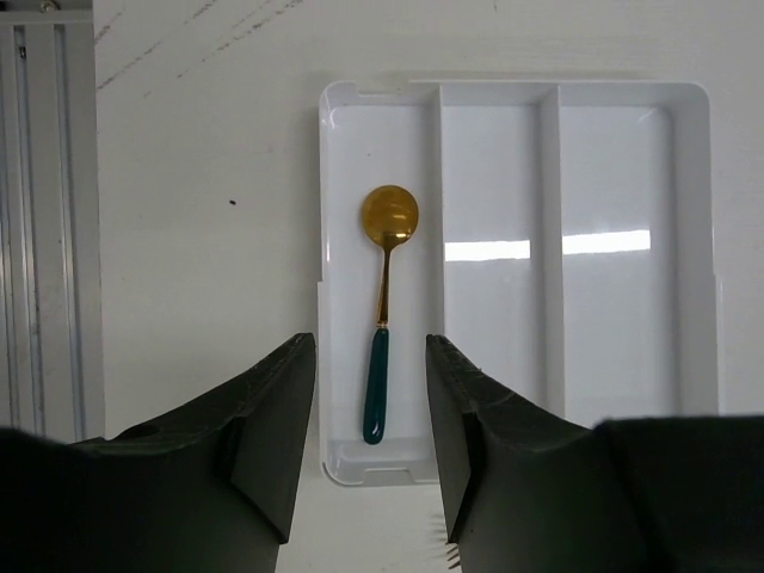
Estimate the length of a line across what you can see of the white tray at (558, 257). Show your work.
Actual size ≈ 27.2 cm
Opposite edges: (320, 284), (715, 284)
Size in the image = 715 − 320 = 395 px
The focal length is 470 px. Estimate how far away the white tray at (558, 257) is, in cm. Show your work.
Distance = focal length × actual size ÷ size in the image = 470 × 27.2 ÷ 395 = 32.4 cm
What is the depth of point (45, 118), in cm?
34.3
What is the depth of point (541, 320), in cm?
34.0
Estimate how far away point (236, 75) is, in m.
0.34
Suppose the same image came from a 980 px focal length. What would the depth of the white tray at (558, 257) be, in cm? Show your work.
Distance = focal length × actual size ÷ size in the image = 980 × 27.2 ÷ 395 = 67.5 cm
